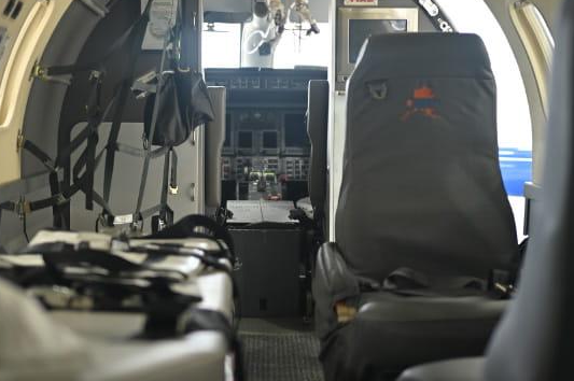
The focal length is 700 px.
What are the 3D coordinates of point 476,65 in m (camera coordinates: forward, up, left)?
(3.52, 0.62, -0.94)

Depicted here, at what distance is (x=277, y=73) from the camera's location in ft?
26.0

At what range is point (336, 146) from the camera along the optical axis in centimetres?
673

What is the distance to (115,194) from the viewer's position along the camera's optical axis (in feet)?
22.5

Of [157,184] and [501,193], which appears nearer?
[501,193]

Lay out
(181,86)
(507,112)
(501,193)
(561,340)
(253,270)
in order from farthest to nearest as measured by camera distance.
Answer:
(507,112)
(253,270)
(181,86)
(501,193)
(561,340)

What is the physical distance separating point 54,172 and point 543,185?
440cm

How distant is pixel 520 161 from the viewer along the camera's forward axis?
7.84 m

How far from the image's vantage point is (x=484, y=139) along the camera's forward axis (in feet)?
11.5

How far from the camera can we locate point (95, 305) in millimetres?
1780

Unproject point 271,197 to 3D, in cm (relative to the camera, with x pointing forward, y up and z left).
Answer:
(819, -8, 18)

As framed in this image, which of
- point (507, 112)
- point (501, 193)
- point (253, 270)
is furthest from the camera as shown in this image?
point (507, 112)

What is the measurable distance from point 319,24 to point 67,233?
28.0ft

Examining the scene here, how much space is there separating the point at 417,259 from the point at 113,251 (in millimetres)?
1611

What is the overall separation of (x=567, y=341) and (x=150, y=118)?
14.0 ft

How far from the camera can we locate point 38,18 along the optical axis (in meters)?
5.40

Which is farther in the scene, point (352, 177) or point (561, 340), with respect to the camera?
point (352, 177)

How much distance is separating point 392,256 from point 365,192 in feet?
1.14

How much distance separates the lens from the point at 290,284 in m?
6.37

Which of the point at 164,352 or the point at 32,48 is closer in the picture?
the point at 164,352

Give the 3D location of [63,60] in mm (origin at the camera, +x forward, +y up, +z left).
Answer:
(6549, 1245, 2147)

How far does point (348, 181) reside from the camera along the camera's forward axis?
11.6ft

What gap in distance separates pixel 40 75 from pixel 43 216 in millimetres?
1430
